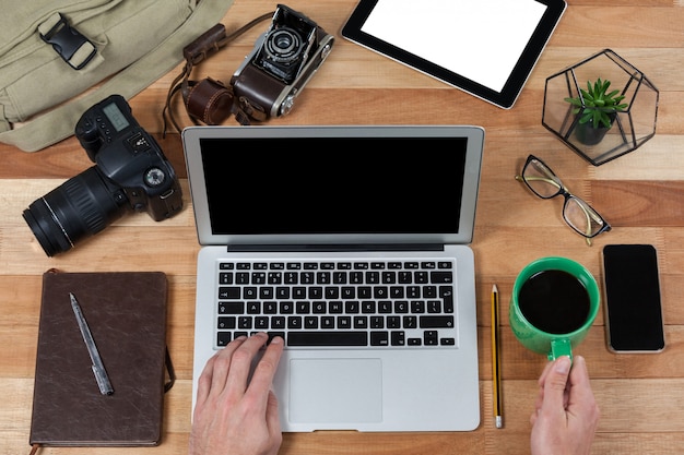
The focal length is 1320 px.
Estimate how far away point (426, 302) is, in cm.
150.3
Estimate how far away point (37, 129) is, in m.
1.565
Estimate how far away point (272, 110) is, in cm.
156.3
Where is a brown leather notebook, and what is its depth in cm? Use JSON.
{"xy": [117, 349], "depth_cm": 149.9}
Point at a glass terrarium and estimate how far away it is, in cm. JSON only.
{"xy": [599, 108], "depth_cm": 153.1}
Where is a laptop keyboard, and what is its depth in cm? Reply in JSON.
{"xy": [338, 303], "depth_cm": 150.3}
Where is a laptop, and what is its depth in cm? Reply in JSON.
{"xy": [344, 267], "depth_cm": 151.7}
